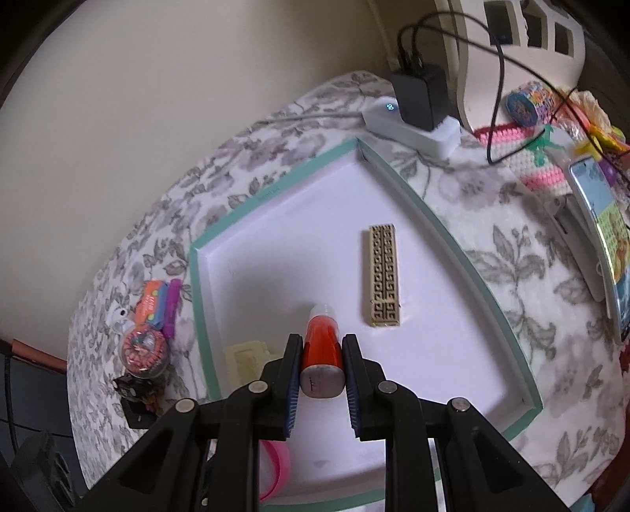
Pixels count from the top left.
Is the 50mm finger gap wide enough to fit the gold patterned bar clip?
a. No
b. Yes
b.
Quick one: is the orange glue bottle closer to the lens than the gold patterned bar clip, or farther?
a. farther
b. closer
b.
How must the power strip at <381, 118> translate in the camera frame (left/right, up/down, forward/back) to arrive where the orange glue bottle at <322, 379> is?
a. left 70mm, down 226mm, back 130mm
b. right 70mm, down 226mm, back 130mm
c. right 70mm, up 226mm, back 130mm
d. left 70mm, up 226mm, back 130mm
a.
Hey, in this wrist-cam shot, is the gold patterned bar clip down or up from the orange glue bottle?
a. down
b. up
b.
